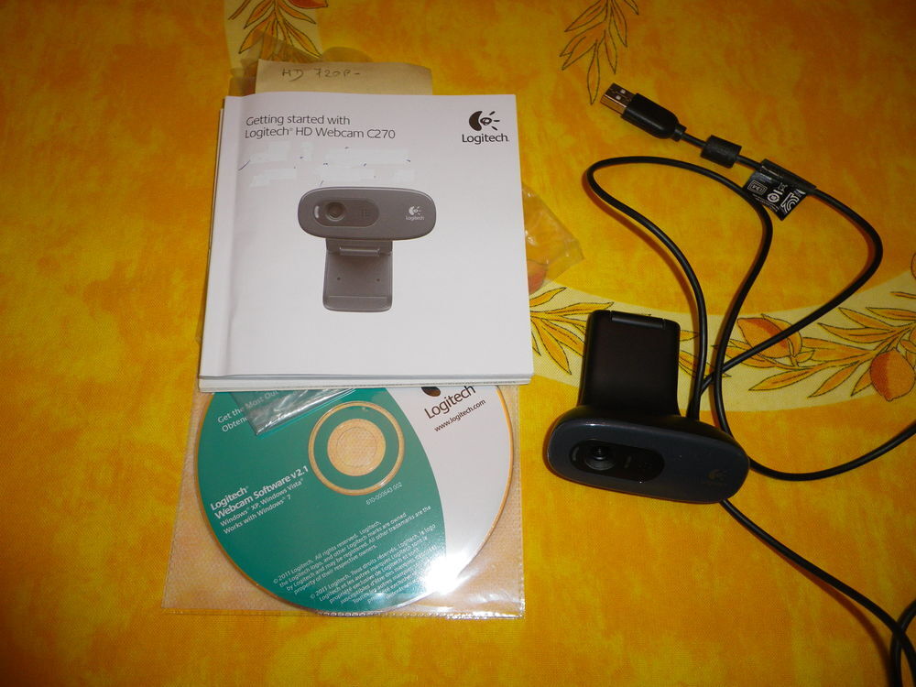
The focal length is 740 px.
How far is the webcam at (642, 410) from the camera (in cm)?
27.8
